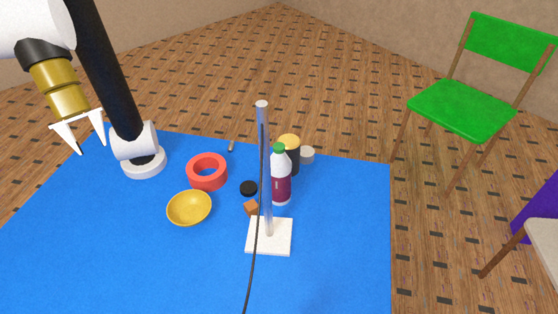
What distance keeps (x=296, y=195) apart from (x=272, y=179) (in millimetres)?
128

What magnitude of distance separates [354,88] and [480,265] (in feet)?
5.283

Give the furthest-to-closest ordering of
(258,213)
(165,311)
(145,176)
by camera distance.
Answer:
(145,176), (165,311), (258,213)

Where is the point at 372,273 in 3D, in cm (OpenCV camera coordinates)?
(21.8, 27.2, 75.9)

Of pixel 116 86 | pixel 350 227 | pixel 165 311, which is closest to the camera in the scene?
pixel 165 311

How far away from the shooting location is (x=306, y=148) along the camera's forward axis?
101.2 centimetres

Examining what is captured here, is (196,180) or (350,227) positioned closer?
(350,227)

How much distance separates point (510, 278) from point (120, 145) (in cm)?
178.8

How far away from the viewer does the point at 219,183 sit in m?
0.933

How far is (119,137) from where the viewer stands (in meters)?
0.891

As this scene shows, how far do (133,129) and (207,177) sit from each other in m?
0.234

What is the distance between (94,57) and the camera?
0.711 metres

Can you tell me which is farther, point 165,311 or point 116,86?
point 116,86

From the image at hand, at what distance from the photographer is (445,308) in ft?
4.819

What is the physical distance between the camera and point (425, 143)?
2.232 m

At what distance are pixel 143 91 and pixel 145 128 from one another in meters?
2.021

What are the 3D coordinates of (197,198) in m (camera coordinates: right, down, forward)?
(-0.225, 0.115, 0.902)

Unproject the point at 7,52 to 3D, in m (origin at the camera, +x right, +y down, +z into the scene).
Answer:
(-0.441, -0.169, 0.529)

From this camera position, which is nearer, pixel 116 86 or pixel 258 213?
pixel 258 213

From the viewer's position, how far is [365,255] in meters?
0.792

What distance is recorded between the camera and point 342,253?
0.795 m

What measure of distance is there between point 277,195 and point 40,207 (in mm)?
660

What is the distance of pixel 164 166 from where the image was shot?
99.9cm
